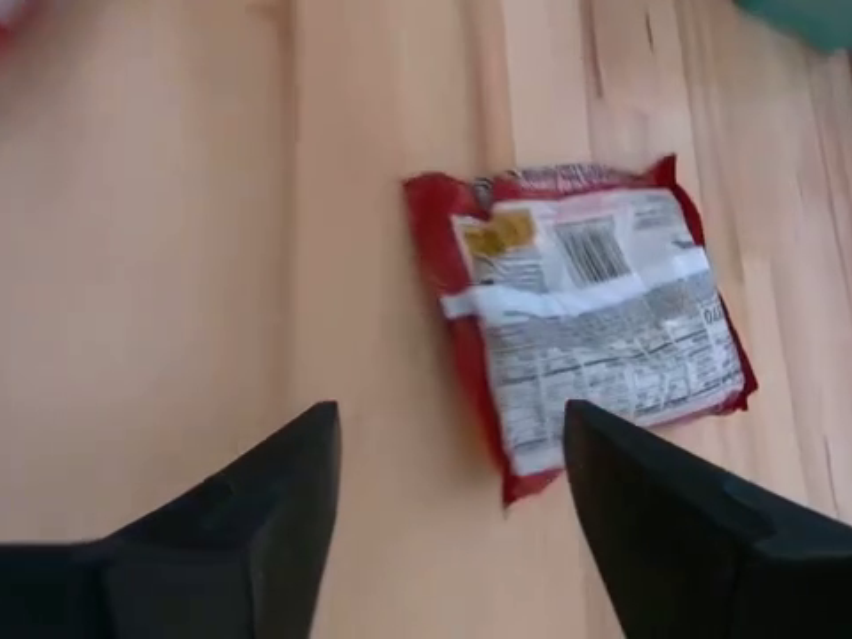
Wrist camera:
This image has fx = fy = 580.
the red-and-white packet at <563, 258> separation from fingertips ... 4.8 inches
